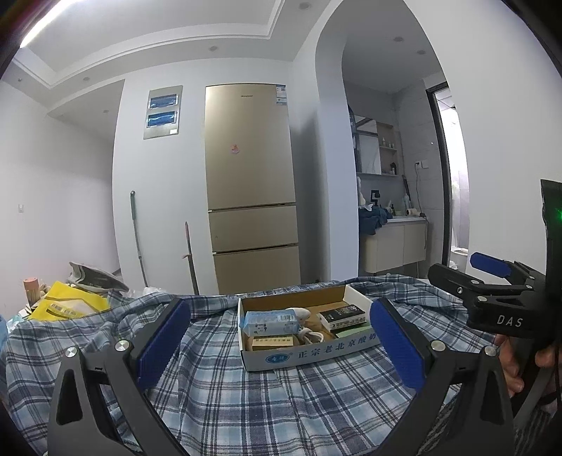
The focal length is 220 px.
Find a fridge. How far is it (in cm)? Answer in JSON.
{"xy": [248, 160], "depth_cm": 120.8}
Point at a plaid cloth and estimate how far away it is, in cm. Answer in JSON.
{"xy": [338, 406], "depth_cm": 18.6}
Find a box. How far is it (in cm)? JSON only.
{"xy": [330, 298], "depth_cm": 46.3}
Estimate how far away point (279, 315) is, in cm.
29.0
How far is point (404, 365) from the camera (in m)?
0.070
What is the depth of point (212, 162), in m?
1.157
